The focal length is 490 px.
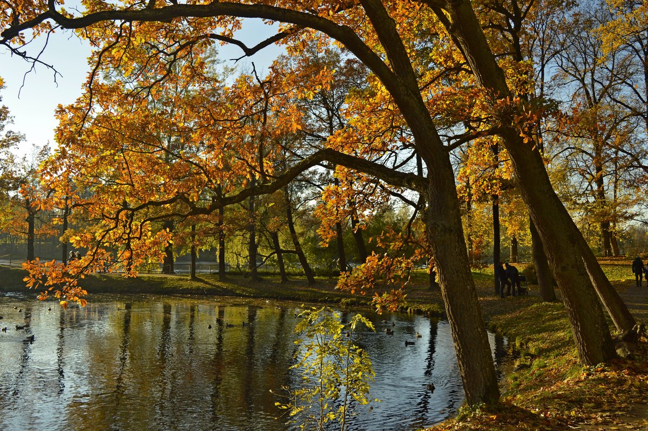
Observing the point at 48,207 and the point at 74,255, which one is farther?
the point at 74,255

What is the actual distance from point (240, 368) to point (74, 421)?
4.91 m

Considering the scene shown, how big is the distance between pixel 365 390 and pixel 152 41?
23.0 ft

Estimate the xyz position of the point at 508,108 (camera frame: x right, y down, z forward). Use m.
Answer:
(2.79, -1.61, 7.36)

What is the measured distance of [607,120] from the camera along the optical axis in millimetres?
20938

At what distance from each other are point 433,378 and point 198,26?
1014 centimetres

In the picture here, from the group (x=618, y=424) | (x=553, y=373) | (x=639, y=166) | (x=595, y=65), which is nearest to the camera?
(x=618, y=424)

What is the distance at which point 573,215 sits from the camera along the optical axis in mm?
32719

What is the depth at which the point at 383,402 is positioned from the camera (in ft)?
36.6

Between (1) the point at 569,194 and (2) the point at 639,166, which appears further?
(1) the point at 569,194

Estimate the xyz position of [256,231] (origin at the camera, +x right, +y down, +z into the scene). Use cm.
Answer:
(-472, 111, 3391)

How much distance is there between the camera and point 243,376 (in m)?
13.2

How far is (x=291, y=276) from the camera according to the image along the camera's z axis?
3750cm

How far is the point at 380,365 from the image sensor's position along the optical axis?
1414 cm

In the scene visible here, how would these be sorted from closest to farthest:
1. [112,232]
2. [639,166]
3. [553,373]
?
[112,232], [553,373], [639,166]

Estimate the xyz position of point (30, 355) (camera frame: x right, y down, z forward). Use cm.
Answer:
(-925, 440, 1535)

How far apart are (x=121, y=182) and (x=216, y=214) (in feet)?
70.3

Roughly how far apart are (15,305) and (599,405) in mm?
28500

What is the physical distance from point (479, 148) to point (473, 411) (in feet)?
27.4

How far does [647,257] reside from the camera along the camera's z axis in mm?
30734

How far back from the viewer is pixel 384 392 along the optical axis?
11.8m

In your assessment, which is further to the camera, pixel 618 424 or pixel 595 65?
pixel 595 65

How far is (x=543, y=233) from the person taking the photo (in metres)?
8.91
